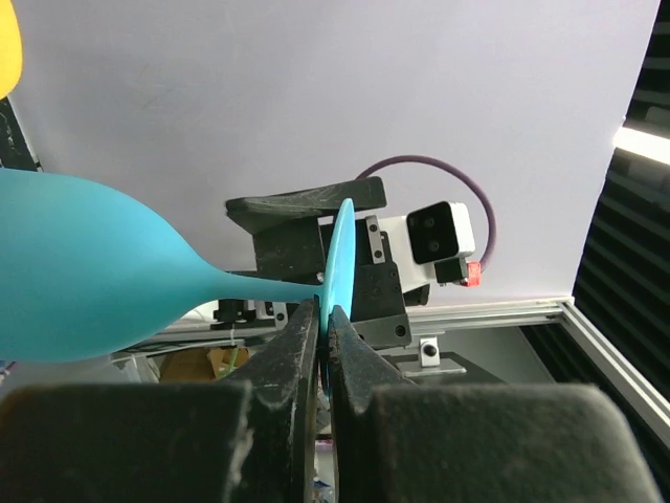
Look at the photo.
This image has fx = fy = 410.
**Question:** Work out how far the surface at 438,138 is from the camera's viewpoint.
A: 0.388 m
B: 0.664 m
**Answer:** B

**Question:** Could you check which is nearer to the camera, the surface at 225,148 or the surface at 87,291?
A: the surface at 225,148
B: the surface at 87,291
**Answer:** B

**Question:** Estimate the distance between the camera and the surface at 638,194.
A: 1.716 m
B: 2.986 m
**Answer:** B

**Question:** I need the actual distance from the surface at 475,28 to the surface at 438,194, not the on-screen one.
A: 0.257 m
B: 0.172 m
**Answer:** A

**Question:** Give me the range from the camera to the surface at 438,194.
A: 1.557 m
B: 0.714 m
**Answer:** B

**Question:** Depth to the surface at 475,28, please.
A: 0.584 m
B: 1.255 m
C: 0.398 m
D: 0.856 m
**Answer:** A

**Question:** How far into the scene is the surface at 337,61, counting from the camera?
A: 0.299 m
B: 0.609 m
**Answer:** B

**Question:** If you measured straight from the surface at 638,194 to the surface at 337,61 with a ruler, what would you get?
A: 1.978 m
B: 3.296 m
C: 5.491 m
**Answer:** B

